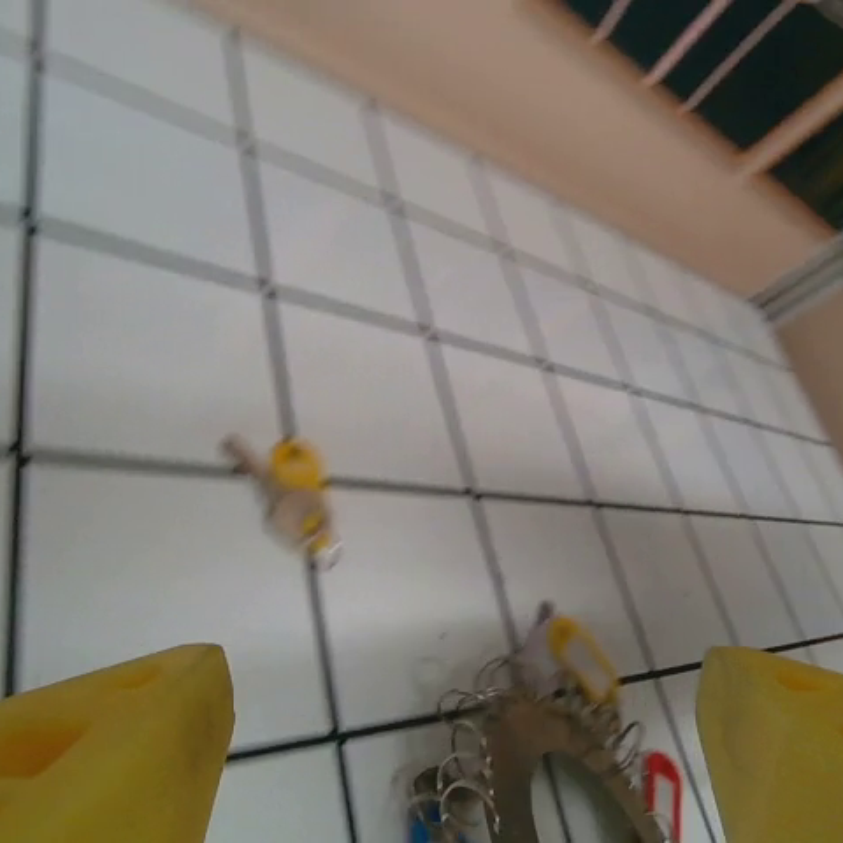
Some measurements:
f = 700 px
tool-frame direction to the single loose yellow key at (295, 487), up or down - down
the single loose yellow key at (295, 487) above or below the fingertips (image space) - above
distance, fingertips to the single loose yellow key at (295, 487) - 19.6 cm
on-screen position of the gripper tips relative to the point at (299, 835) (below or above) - above
